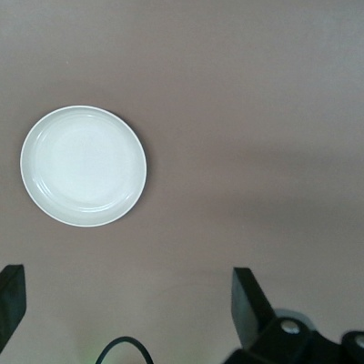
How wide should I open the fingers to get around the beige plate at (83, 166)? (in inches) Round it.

8 inches

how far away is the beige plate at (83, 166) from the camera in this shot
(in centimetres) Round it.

58 centimetres

